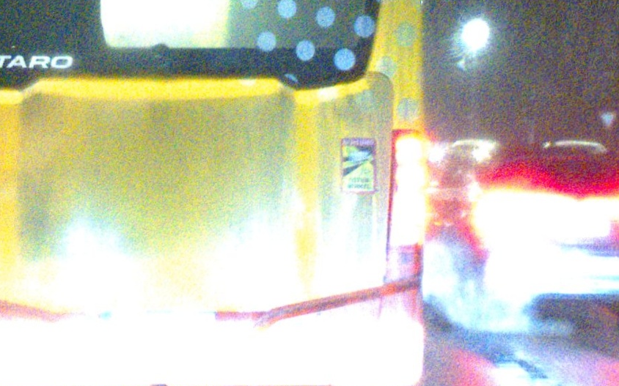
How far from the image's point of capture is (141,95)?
5.31 meters

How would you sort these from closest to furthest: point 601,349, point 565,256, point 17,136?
point 17,136 < point 601,349 < point 565,256

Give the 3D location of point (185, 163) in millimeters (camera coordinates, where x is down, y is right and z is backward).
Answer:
(-125, -561, -5351)

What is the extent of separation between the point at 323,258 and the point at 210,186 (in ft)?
1.99

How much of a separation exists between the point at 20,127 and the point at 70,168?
0.29 metres

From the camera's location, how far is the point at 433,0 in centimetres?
547

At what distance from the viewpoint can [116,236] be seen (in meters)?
5.30

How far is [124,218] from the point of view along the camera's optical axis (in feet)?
17.4

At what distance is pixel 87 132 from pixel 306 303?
125cm

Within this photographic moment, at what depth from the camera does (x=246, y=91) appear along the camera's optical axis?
5.38m

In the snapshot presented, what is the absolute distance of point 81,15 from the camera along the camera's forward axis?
5.26 m

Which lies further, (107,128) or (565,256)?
(565,256)

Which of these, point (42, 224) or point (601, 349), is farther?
point (601, 349)

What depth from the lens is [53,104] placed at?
524 cm

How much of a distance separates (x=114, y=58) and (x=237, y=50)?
22.2 inches

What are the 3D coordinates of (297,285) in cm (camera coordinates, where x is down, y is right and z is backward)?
(40, -6, -542)

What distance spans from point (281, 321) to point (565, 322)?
5435 mm

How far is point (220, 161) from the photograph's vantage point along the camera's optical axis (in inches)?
211

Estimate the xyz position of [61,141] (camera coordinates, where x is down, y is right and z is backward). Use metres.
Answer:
(-0.22, -1.12, -5.27)

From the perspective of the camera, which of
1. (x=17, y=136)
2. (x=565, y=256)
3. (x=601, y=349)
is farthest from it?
(x=565, y=256)

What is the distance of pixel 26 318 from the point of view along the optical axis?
17.3ft

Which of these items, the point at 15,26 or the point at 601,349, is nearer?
the point at 15,26

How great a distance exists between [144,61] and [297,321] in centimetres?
133
